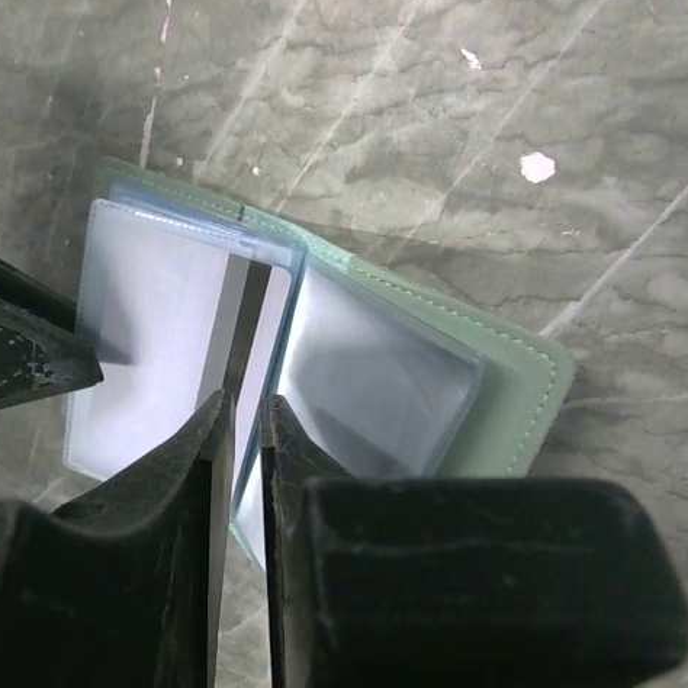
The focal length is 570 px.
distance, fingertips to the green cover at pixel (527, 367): 7 cm
